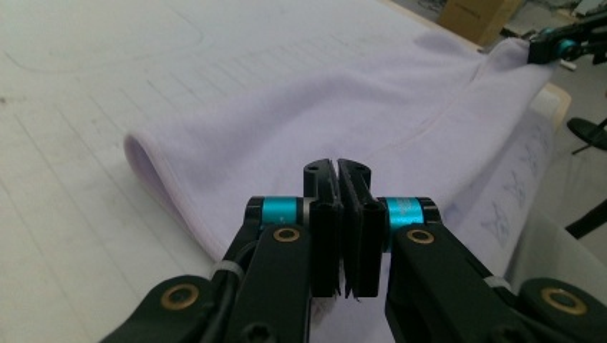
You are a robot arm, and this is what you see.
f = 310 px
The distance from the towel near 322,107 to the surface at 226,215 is 12.6 centimeters.
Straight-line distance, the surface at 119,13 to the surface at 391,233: 32.4 centimeters.
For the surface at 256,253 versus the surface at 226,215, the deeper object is the surface at 226,215.
